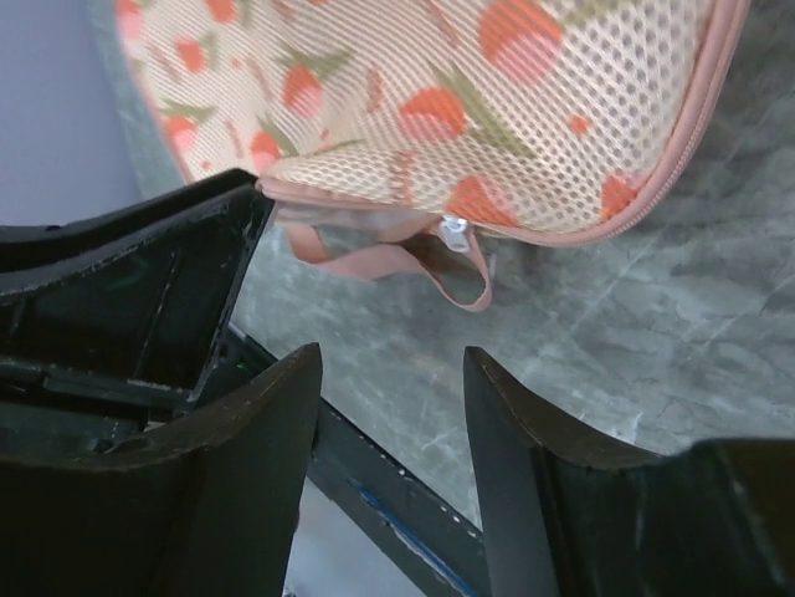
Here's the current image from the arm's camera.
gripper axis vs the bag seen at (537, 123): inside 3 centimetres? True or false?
false
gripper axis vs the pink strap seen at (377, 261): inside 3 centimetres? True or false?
false
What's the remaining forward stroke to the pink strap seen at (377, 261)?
9.8 centimetres from the fingertips.
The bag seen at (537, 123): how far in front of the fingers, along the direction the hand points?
The bag seen at (537, 123) is 4.2 centimetres ahead.
